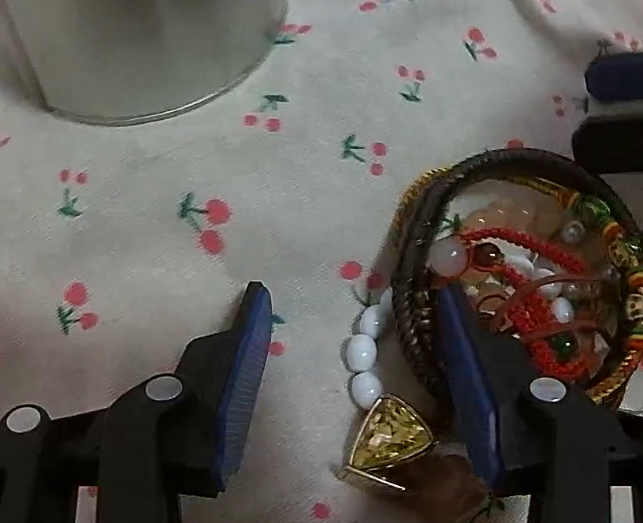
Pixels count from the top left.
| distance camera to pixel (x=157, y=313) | 5 inches |
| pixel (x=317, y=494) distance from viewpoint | 4 inches |
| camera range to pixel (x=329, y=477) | 4 inches |
